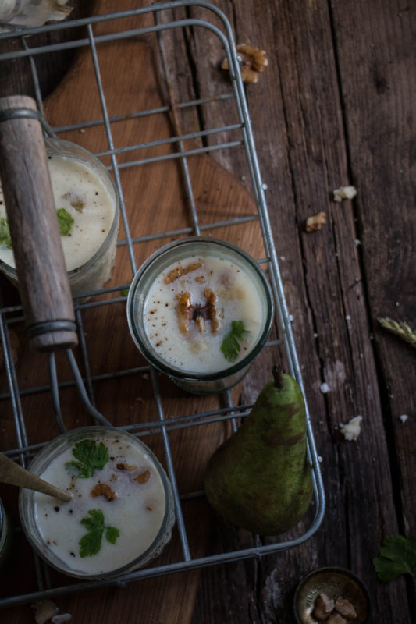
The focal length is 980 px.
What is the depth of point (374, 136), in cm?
65.6
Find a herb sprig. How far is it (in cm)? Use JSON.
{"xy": [96, 533], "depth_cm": 52.9}
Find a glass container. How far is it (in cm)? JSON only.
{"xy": [200, 313], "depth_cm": 54.5}
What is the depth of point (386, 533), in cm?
62.9
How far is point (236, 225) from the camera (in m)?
0.602
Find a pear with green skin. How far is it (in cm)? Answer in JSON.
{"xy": [264, 463], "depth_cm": 51.9}
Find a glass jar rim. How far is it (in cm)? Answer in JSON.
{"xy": [30, 495], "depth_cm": 52.9}
